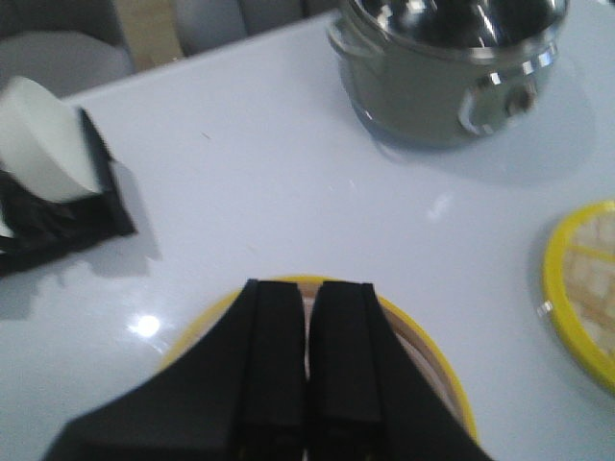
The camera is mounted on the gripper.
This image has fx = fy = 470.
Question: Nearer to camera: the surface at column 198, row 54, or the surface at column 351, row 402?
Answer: the surface at column 351, row 402

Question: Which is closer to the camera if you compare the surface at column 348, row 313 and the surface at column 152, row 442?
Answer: the surface at column 152, row 442

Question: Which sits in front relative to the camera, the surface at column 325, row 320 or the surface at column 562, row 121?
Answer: the surface at column 325, row 320

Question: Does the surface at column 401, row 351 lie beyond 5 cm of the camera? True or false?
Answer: true

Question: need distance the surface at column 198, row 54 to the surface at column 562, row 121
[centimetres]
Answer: 52 cm

